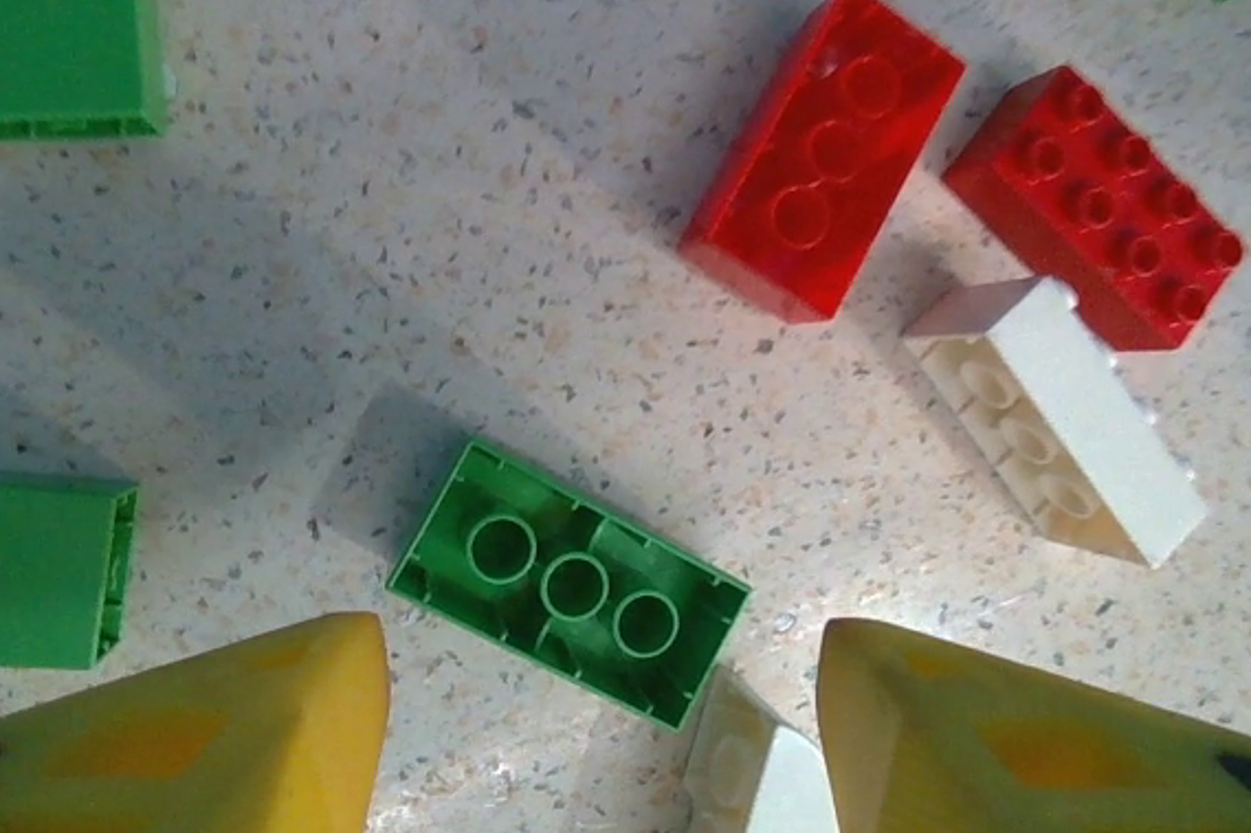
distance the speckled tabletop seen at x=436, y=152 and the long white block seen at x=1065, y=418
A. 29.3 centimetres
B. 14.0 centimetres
B

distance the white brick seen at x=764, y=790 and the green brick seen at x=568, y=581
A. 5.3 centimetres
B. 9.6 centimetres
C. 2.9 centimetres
A

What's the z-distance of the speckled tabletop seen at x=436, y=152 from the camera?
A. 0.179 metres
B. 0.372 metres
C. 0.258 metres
A

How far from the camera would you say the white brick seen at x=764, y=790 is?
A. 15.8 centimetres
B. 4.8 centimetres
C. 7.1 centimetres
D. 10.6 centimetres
A

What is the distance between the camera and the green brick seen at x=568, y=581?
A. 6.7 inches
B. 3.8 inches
A

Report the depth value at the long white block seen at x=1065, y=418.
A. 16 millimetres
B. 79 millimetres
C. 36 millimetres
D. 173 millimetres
D

